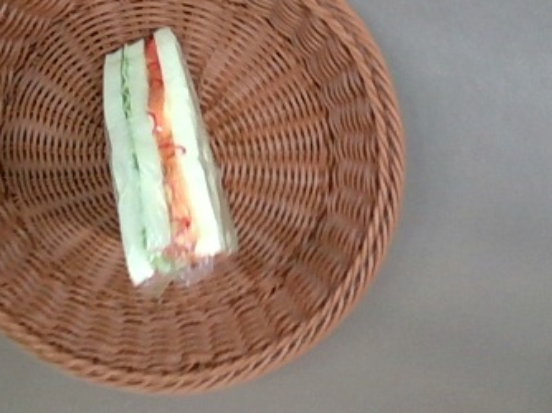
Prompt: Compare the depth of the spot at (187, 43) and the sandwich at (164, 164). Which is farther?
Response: spot at (187, 43)

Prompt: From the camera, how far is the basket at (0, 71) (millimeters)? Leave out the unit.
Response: 391

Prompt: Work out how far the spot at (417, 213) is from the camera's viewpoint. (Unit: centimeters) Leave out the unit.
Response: 45.4

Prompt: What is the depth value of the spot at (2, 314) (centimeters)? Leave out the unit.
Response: 40.1

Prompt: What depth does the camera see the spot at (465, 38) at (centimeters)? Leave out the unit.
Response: 42.1

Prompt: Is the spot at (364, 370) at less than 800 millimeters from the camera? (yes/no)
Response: yes

